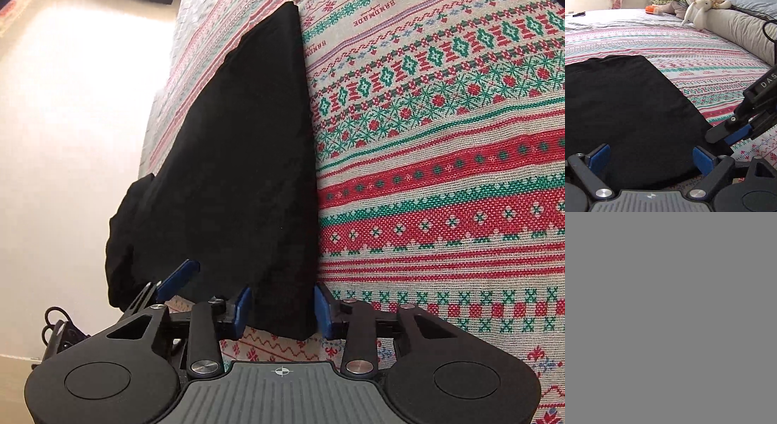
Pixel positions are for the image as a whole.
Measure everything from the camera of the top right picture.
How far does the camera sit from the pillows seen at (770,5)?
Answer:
around 551 mm
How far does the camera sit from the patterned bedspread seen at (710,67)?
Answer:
around 428 mm
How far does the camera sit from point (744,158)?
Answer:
around 192 mm
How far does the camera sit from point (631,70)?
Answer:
around 299 mm
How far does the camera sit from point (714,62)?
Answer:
around 465 mm
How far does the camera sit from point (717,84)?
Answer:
around 357 mm
